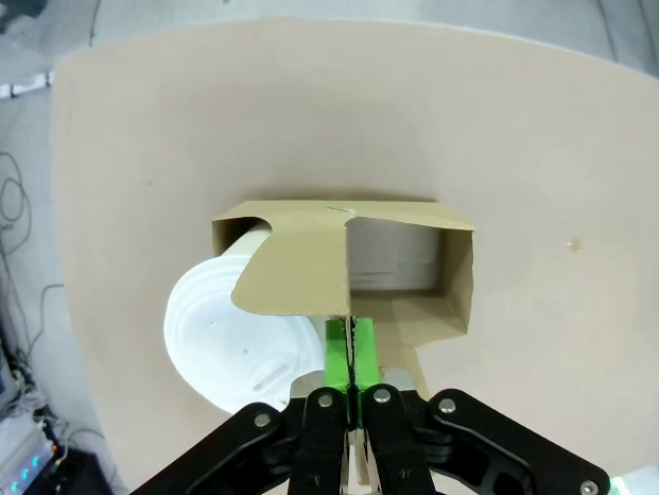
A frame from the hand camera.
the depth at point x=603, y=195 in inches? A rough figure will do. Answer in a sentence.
The distance from the camera to point x=603, y=195 comes out to 13 inches.
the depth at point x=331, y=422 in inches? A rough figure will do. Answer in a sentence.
The distance from the camera to point x=331, y=422 comes out to 4 inches.
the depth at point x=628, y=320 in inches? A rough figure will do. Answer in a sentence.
The distance from the camera to point x=628, y=320 comes out to 14 inches.
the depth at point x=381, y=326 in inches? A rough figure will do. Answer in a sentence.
The distance from the camera to point x=381, y=326 comes out to 12 inches.
